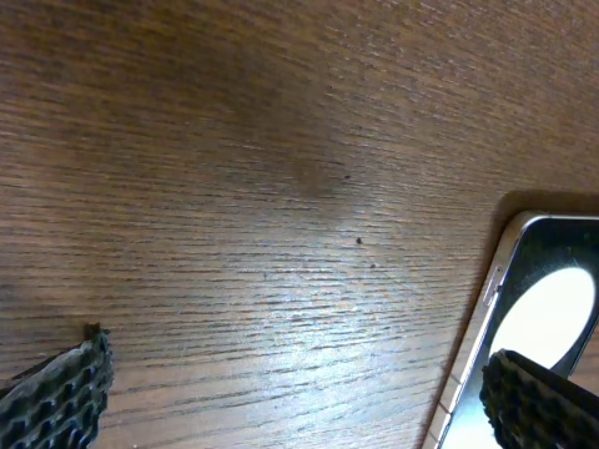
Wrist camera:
1. Estimate depth: pixel column 110, row 387.
1) 10 cm
2) 19 cm
3) 34 cm
4) 63 cm
1
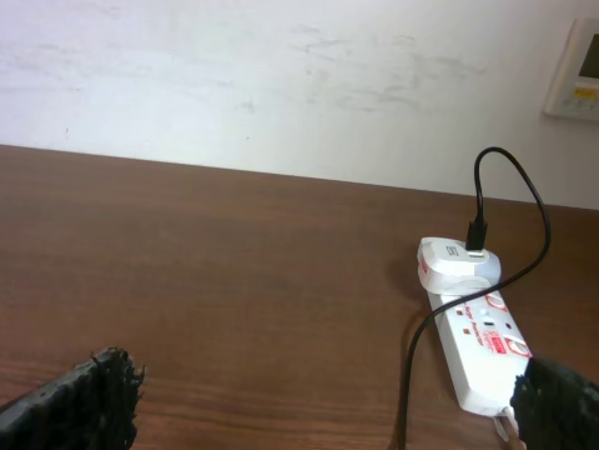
2. Estimate depth: pixel column 146, row 35.
1) 56 cm
2) 13 cm
3) 21 cm
4) 34 cm
1
